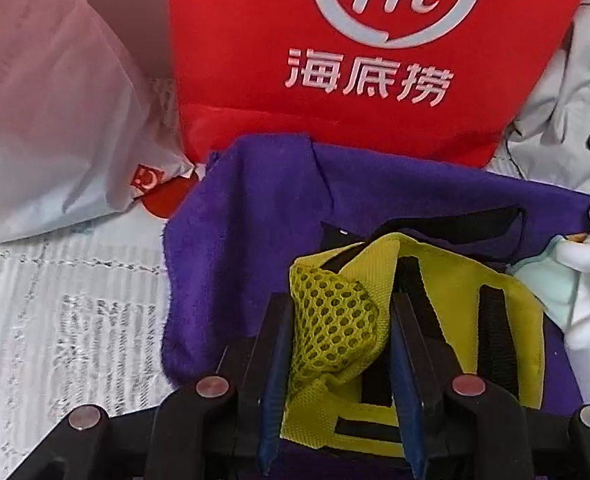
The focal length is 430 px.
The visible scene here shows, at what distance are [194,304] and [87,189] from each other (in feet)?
0.310

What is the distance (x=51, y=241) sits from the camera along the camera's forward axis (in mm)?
244

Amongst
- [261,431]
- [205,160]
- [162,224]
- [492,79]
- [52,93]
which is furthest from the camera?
[205,160]

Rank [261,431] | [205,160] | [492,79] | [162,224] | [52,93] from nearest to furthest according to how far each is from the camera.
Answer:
[261,431]
[52,93]
[492,79]
[162,224]
[205,160]

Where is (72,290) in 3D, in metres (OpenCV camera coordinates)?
(-0.134, 0.033, 0.230)

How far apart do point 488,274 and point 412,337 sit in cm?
7.3

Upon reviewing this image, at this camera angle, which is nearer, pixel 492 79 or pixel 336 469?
pixel 336 469

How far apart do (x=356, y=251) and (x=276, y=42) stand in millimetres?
131

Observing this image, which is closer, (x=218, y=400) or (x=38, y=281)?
(x=218, y=400)

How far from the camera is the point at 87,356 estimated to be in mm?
213

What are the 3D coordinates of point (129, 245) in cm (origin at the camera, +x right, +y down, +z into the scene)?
(-10.3, 0.5, 25.1)

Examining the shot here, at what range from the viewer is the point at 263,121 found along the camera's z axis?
25.6 centimetres

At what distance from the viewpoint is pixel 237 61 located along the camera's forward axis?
8.60 inches

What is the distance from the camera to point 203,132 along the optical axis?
26.7 cm

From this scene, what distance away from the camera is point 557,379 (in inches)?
9.15

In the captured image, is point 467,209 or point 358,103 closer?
point 358,103

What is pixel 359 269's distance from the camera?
0.121 metres

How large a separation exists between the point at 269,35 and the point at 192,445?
196 mm

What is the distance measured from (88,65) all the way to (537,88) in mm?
312

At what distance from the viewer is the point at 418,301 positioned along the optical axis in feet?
0.401

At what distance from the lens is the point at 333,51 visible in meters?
0.209

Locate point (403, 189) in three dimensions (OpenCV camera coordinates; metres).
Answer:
(0.073, -0.033, 0.278)

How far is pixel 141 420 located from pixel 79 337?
6.58 inches
